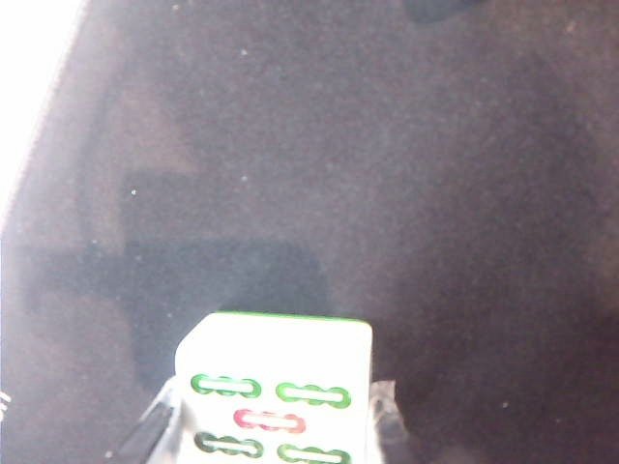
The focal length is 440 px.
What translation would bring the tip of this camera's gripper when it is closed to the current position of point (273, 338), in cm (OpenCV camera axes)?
(-0.1, -1.3, 0.8)

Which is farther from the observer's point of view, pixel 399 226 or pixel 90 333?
pixel 90 333

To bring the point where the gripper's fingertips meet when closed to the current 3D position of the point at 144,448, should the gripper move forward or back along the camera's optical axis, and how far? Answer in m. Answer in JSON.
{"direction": "back", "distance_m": 0.018}

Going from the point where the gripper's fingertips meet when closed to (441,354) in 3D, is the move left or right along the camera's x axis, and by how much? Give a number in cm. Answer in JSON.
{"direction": "right", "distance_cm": 4.1}

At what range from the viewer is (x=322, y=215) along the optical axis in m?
0.11

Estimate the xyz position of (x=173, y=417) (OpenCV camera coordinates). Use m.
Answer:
(-0.028, 0.036, 0.085)

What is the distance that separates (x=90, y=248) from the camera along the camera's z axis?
0.12 m

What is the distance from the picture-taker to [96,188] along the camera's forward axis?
116 mm

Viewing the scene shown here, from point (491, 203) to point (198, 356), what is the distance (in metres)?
0.07

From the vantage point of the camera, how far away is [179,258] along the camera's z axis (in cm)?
11.7

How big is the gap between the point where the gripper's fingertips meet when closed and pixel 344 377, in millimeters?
16

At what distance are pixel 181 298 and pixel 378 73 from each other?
0.08 metres

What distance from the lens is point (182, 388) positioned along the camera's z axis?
0.10m

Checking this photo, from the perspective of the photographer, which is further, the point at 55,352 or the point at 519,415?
the point at 55,352

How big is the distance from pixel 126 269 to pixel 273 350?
0.05m

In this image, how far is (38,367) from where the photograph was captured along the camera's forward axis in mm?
135

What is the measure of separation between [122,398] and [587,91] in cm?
14.5

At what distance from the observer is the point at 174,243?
0.12 m

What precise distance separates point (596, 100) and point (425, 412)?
0.277 ft

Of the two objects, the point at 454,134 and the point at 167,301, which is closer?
the point at 454,134

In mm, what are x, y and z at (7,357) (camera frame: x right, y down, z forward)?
(-96, 38, 136)

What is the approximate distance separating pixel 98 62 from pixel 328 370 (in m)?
0.09

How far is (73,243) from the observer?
0.12m

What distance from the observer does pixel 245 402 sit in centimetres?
10.0

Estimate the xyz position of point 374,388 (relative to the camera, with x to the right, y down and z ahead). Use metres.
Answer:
(0.013, 0.035, 0.100)
